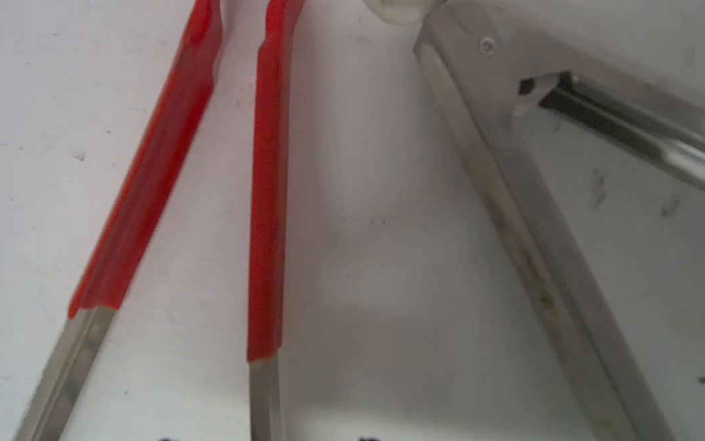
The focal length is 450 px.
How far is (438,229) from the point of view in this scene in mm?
133

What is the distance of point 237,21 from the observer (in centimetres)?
13.3

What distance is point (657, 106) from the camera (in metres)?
0.121

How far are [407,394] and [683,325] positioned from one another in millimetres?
70

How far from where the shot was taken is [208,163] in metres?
0.130

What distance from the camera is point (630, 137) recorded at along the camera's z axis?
0.425ft

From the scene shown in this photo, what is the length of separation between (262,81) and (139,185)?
0.045 metres

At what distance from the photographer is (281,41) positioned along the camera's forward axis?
0.390 ft

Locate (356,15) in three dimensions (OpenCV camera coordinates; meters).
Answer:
(0.000, -0.056, 0.135)

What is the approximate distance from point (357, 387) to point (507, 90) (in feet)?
0.266

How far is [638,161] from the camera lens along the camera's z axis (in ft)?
0.445

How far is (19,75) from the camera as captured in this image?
0.128 metres

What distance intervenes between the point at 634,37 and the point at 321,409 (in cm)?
12.7

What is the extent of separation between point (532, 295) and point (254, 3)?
0.353 feet

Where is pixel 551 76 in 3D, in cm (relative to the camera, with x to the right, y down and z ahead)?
(4.5, -3.2, 11.8)

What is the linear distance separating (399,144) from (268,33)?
0.046m

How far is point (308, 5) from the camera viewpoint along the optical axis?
13.3 cm

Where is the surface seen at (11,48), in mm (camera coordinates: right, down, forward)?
(-112, -53, 128)
